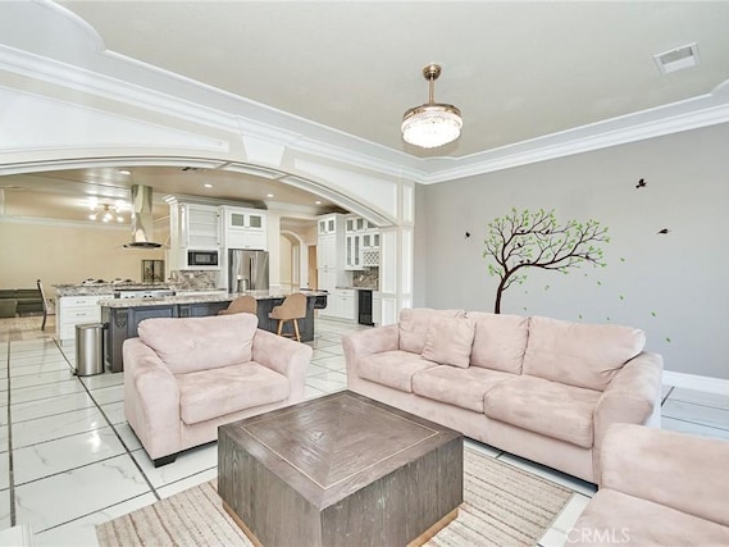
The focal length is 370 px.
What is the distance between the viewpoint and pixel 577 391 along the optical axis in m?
2.54

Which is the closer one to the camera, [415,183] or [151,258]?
[415,183]

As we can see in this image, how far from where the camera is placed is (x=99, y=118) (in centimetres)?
309

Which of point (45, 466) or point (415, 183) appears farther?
point (415, 183)

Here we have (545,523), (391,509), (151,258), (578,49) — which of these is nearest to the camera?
(391,509)

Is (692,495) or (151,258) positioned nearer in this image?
(692,495)

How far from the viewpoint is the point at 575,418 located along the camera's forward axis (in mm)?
2135

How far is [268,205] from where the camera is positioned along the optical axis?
857 centimetres

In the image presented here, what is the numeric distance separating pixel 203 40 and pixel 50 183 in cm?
533

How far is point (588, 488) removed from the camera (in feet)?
7.15

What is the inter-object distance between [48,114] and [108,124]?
0.41 metres

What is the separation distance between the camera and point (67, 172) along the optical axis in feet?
17.8

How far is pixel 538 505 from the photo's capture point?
79.4 inches

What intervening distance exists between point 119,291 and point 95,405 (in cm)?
390

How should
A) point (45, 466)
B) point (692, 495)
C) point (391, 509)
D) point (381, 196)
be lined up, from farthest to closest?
point (381, 196), point (45, 466), point (391, 509), point (692, 495)

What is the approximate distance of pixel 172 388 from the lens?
232 centimetres

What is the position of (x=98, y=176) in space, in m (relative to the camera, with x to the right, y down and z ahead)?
(-4.35, -1.58, 5.81)

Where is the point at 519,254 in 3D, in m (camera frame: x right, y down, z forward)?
(2.22, -0.28, 5.36)

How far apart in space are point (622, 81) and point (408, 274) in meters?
3.58

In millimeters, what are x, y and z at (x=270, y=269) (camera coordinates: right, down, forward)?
(-2209, -89, 8531)

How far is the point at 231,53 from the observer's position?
2812mm

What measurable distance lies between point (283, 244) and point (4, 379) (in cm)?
976

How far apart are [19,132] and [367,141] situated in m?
3.45
